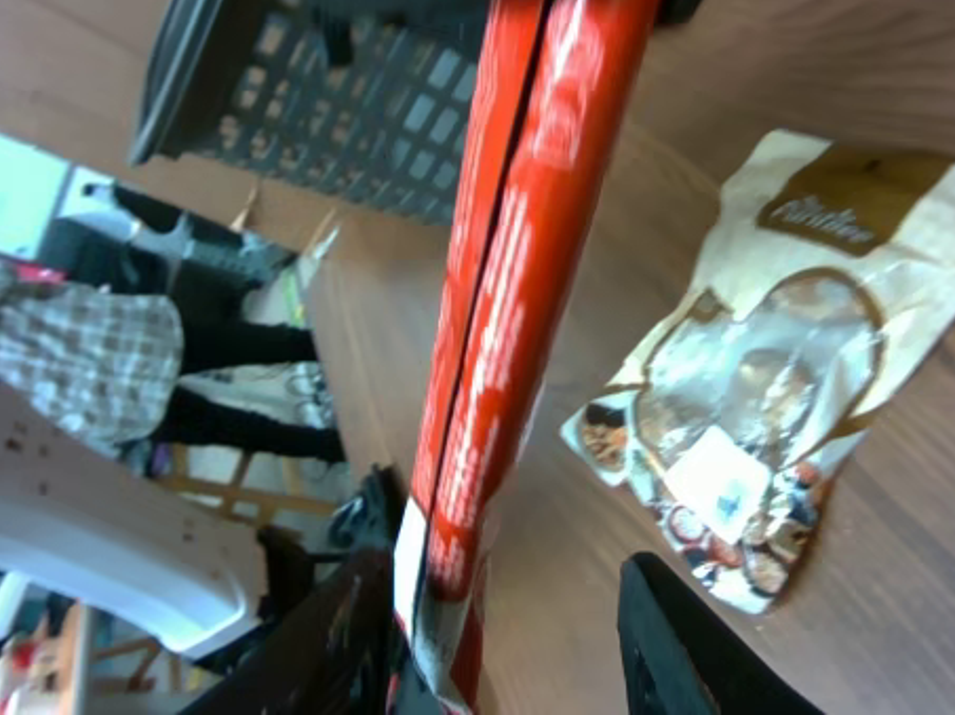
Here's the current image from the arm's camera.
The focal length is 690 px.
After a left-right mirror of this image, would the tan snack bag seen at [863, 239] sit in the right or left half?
left

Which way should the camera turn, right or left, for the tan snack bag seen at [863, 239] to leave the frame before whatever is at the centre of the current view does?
left

